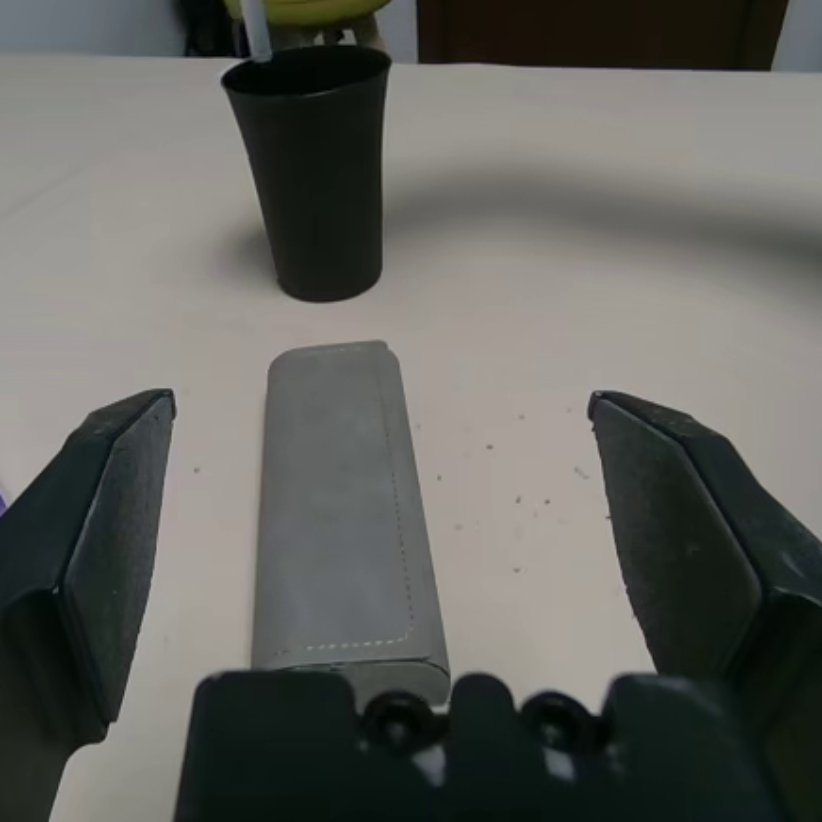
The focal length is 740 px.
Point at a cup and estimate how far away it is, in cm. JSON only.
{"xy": [312, 104], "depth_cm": 32.3}
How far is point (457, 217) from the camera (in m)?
0.464
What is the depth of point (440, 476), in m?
0.294
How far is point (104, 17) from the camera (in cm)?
208.7
